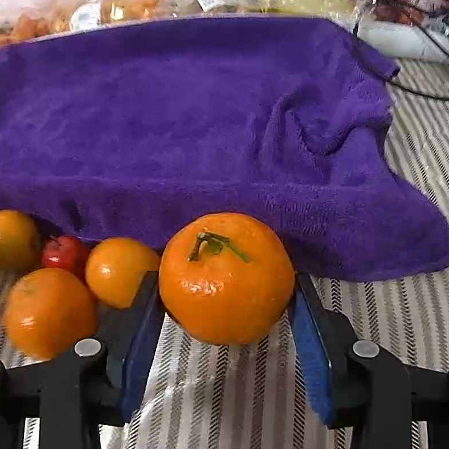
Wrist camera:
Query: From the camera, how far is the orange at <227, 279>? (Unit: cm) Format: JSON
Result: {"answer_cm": 9.7}
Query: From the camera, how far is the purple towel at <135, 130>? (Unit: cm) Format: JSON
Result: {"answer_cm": 23.3}
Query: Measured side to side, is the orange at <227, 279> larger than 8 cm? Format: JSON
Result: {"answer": false}
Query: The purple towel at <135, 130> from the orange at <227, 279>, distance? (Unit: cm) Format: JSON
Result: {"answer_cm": 16.4}
